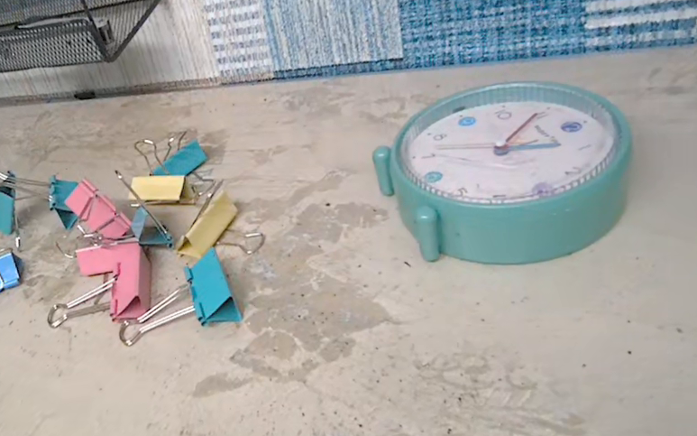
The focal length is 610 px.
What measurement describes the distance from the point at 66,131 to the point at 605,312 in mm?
546

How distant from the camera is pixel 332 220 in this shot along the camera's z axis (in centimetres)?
44.3

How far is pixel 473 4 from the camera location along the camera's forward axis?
58.0cm

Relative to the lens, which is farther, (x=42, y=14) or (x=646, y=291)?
(x=42, y=14)

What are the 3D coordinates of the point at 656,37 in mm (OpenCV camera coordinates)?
(226, -131, 566)

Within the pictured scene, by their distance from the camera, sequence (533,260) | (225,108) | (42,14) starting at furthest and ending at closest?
1. (42,14)
2. (225,108)
3. (533,260)

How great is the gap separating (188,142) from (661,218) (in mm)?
364

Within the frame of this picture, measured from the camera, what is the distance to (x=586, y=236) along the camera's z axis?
0.385m

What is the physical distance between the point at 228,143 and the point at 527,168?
260 millimetres

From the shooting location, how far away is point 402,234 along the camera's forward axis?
422mm

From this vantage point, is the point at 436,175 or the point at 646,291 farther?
the point at 436,175

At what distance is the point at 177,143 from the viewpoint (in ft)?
1.866

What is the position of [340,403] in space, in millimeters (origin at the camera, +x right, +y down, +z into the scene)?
(-7, 89, 327)

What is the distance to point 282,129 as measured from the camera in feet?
1.801

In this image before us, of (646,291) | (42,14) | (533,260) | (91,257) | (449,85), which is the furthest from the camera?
(42,14)

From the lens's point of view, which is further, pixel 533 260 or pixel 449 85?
pixel 449 85

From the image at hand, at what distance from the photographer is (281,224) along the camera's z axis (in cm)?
44.6

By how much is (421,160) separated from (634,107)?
0.157 m

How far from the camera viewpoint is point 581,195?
14.58 inches

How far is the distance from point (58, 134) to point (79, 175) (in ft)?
0.388

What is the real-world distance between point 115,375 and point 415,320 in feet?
0.594

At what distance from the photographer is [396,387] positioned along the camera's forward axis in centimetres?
33.1

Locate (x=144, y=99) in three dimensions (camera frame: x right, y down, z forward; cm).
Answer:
(-23.0, -12.6, 65.8)
